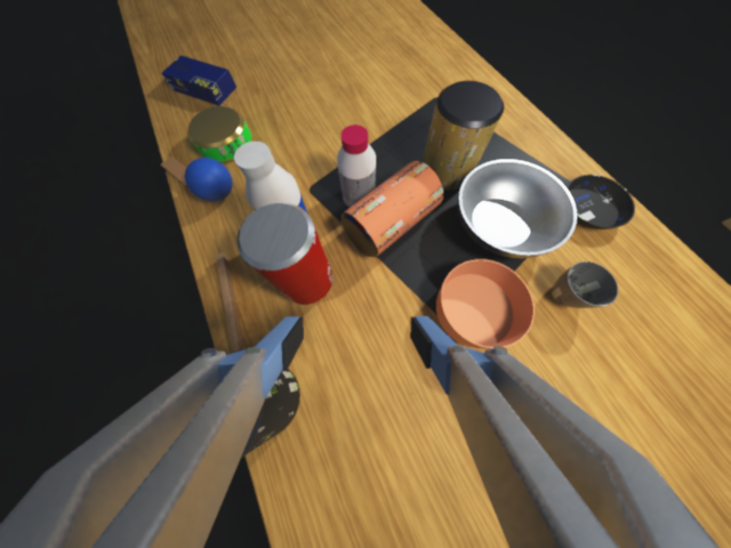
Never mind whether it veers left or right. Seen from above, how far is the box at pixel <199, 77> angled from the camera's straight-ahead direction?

62°

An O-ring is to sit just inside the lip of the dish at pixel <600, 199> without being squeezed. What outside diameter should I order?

3.2 inches

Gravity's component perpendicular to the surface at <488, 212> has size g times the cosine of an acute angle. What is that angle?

0°

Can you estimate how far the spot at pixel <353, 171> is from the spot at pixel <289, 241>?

5.3 inches

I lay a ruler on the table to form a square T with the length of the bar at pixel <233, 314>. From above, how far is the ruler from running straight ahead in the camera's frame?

70°

